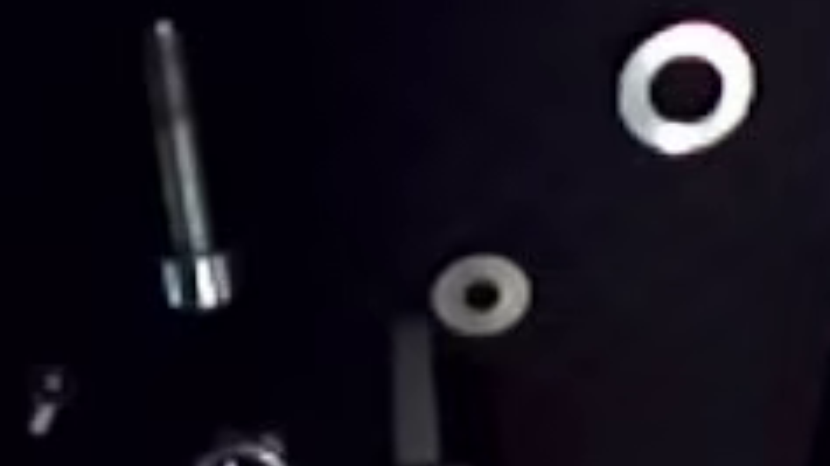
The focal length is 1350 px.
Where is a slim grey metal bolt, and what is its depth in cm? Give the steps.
Pixel: (194, 271)
Edges: (160, 23), (201, 311)
Apparent size = √((201 − 160)² + (311 − 23)²) = 291 px
Real size ≈ 5.0 cm
Depth = focal length × real size ÷ apparent size = 1350 × 5.0 ÷ 291 = 23.2 cm
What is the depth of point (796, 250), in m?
0.241
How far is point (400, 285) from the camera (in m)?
0.243
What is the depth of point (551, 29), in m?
0.219
